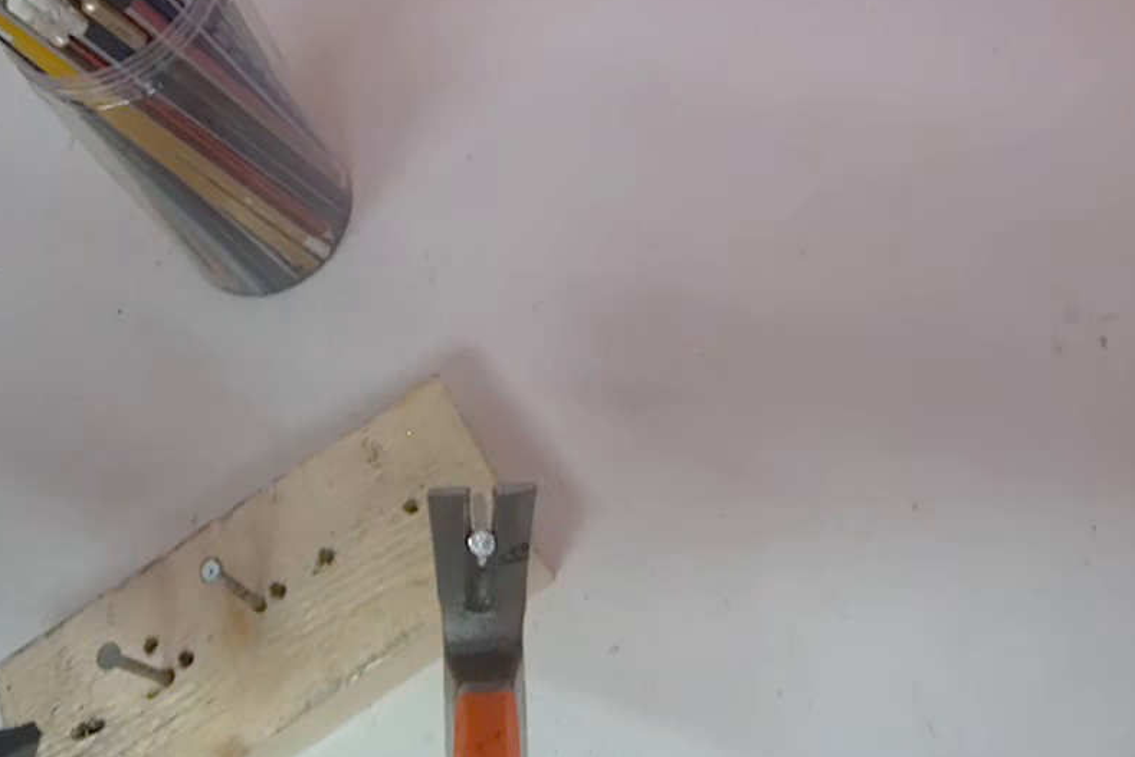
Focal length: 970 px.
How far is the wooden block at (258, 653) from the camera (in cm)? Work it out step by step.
Physical size ≈ 8.6 cm
Edges: (184, 541), (316, 739)
Apparent size = √((316 − 184)² + (739 − 541)²) = 238 px
Distance = focal length × physical size ÷ apparent size = 970 × 8.6 ÷ 238 = 35.1 cm
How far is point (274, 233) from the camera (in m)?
0.43
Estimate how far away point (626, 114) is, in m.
0.46
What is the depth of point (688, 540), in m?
0.38
